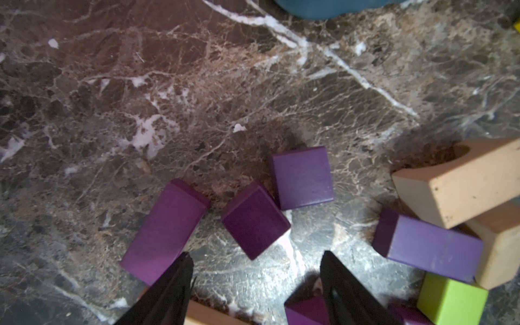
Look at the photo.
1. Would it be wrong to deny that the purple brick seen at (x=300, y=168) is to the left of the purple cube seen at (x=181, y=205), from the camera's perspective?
no
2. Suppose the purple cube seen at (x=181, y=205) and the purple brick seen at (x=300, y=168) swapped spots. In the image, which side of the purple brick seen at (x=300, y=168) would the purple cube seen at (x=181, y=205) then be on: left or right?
right
